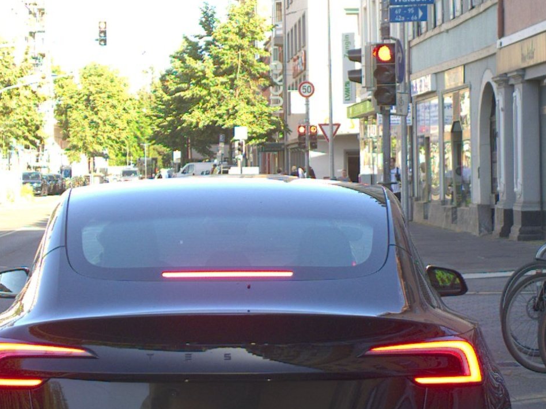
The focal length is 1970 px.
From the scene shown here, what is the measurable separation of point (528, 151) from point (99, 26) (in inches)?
1093

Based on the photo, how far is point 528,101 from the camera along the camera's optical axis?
39.1 m

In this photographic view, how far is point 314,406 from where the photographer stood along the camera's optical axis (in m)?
5.76

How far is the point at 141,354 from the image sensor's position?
5.78 m

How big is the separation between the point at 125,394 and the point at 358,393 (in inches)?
26.9

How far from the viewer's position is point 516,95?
39.3m

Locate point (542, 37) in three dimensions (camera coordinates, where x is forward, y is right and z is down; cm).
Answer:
(3693, 504, -310)

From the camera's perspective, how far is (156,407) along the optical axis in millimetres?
5754

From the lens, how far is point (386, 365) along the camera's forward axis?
18.7 feet

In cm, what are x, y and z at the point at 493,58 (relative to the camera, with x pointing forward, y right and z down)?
(4331, 482, -318)

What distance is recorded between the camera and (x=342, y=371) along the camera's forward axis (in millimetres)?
5662

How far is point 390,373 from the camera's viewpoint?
19.1 feet

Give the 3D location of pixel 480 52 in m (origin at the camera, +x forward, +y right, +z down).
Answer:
(45.25, 4.74, -3.46)

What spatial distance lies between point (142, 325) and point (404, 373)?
30.8 inches

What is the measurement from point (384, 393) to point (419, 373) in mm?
198

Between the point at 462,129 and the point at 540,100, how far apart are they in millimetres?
11429

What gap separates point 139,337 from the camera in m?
5.82
